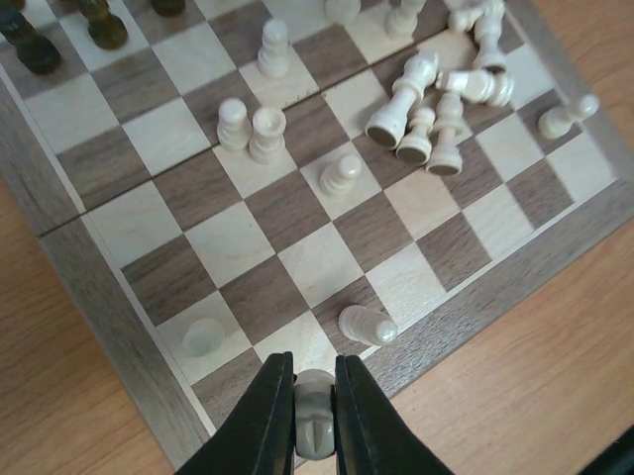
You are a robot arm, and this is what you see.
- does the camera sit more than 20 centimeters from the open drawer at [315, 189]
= can't see any open drawer
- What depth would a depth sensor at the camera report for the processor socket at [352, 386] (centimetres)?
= no processor socket in this image
